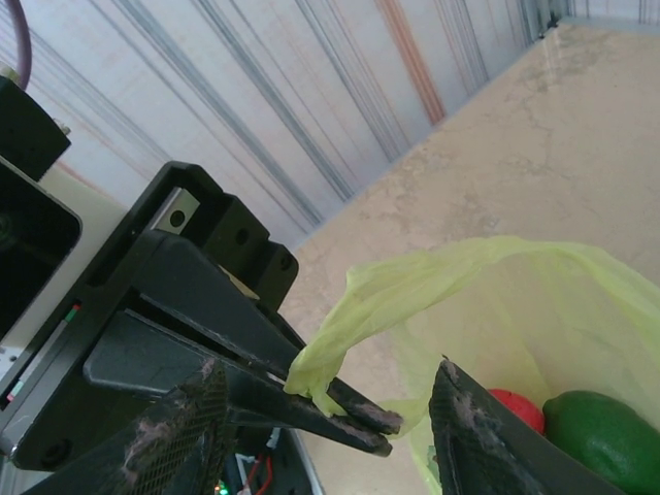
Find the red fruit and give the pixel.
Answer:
[516, 407]

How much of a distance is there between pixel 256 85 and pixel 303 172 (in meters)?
0.169

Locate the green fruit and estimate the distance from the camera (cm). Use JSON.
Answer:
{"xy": [603, 433], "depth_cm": 29.7}

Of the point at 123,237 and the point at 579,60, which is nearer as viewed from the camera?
the point at 123,237

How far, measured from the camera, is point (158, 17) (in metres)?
0.510

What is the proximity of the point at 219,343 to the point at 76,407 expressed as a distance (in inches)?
1.75

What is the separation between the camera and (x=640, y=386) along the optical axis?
0.342 m

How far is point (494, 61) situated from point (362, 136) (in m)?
0.287

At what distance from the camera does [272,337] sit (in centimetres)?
10.7

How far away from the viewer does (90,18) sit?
0.485m

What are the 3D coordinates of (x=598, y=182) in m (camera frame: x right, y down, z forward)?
(0.321, -0.075, 0.477)

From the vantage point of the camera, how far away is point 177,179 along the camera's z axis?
14.7cm

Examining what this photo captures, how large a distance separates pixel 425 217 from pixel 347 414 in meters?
0.513

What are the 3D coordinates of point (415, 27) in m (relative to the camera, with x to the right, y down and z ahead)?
(0.141, -0.351, 0.651)

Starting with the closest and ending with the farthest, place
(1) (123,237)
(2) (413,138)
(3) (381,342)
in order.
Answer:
(1) (123,237), (3) (381,342), (2) (413,138)

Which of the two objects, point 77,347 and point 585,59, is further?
point 585,59

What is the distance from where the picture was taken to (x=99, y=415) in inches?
4.60

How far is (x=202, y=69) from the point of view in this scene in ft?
1.843

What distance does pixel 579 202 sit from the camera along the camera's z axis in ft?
1.557
